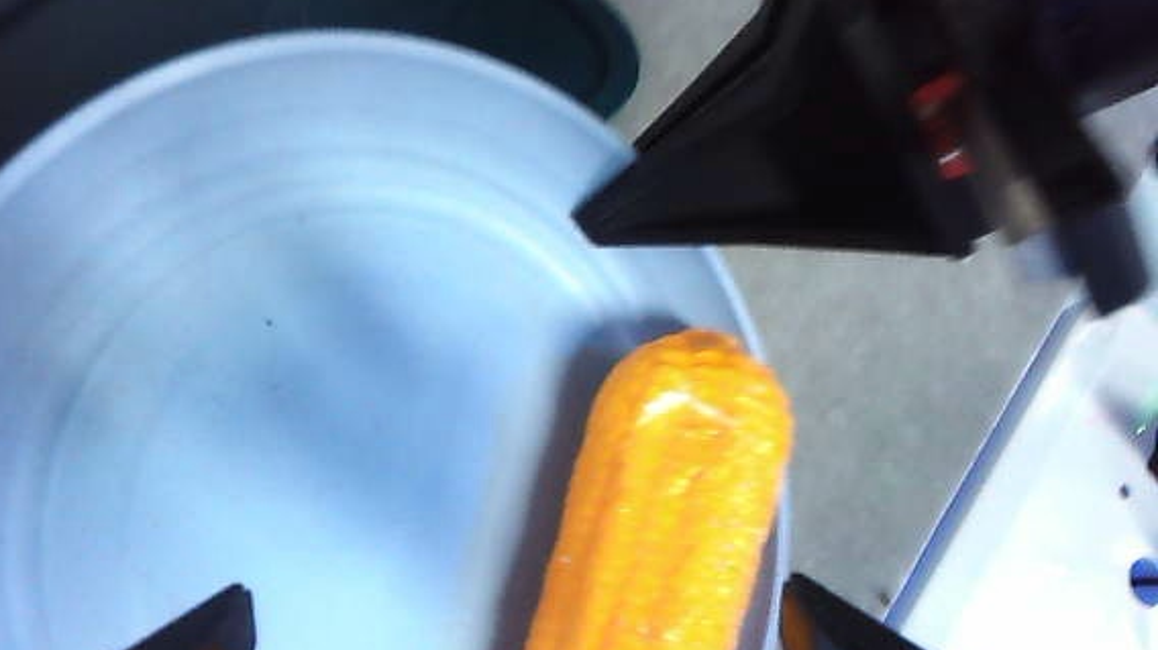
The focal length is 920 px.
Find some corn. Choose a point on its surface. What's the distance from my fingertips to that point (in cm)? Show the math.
Where the fingertips would meet: pixel (528, 604), depth ≈ 12.3 cm
Corn: pixel (653, 587), depth ≈ 21.9 cm
Ahead = object depth - fingertip depth = 21.9 - 12.3 = 9.6 cm
Right of the fingertips ≈ 3.0 cm
Down from the fingertips ≈ 1.9 cm
Total distance = √(ahead² + right² + down²) = √(9.6² + 3.0² + 1.9²) = 10.2 cm
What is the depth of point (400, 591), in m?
0.233
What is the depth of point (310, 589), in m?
0.222
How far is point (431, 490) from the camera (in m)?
0.237
